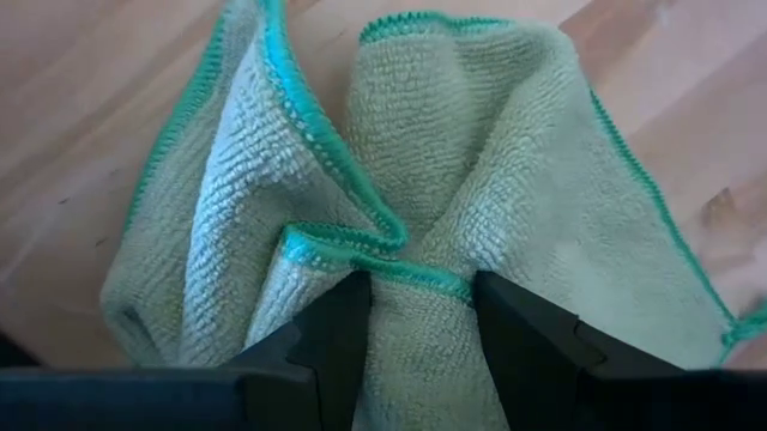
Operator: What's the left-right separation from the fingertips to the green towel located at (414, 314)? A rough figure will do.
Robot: left 3 mm
